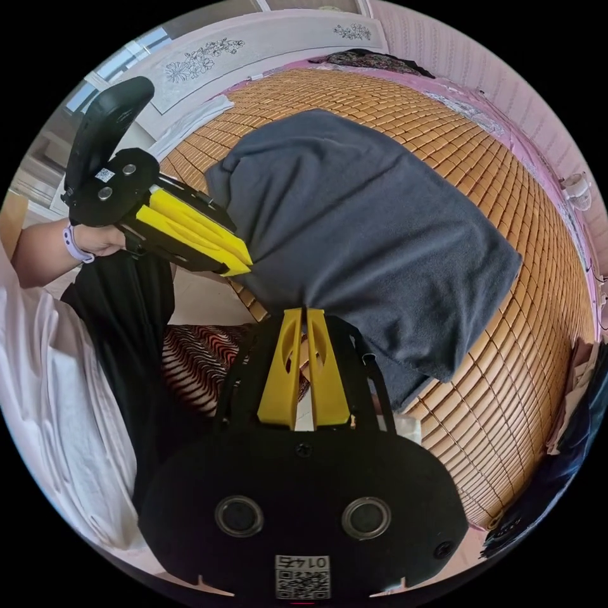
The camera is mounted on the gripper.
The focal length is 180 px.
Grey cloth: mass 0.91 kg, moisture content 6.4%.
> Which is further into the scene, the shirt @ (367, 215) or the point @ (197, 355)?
In this photo, of the shirt @ (367, 215) and the point @ (197, 355), the more distant one is the point @ (197, 355).
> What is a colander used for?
Draining food
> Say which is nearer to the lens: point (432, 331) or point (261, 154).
Weighing point (432, 331) against point (261, 154) for camera distance, the nearer is point (432, 331).
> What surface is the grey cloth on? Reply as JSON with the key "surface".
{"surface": "tan woven bamboo-style mat"}
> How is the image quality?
The image is well lit and fairly clear, with strong fisheye distortion and a black border around the round view.
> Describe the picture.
A fisheye view shows a person using black grippers with yellow fingers beside a dark grey cloth spread on a woven bamboo-style mat.
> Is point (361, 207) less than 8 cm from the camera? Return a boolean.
false
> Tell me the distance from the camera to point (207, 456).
Point (207, 456) lies at roughly 3.9 cm from the camera.
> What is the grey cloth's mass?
The grey cloth's mass is 0.91 kg.
